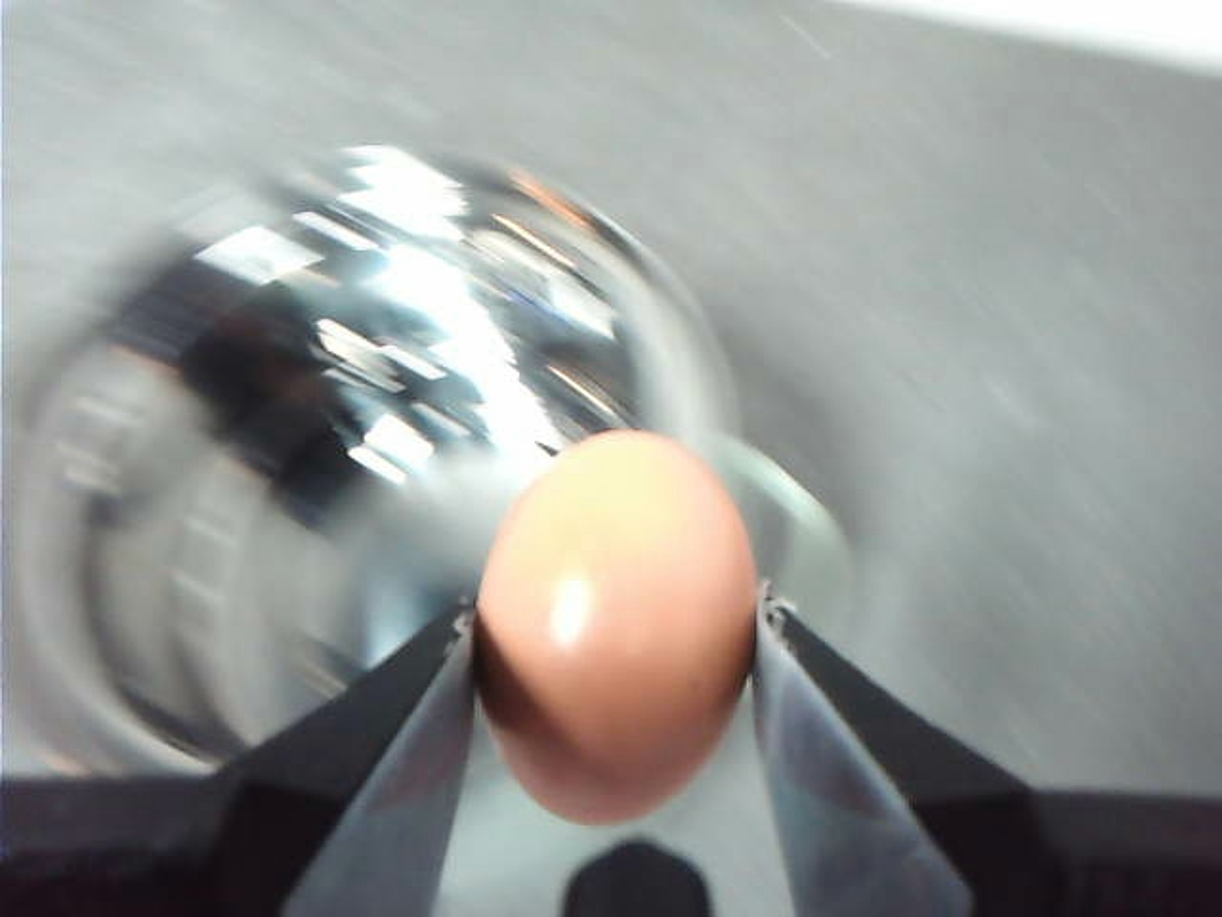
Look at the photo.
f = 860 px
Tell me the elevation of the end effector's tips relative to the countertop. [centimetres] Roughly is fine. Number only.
22
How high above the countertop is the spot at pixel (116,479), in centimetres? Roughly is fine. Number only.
11
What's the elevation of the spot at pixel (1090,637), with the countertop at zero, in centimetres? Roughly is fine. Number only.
0
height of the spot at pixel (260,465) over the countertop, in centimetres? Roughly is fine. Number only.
7
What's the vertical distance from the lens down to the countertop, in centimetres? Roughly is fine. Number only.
35
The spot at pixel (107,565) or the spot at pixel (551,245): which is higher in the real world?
spot at pixel (551,245)
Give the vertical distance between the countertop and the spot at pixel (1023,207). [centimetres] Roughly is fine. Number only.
0
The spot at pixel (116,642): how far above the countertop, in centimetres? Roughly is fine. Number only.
11
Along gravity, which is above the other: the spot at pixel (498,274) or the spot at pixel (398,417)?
spot at pixel (498,274)
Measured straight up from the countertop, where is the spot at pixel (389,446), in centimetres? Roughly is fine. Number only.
5
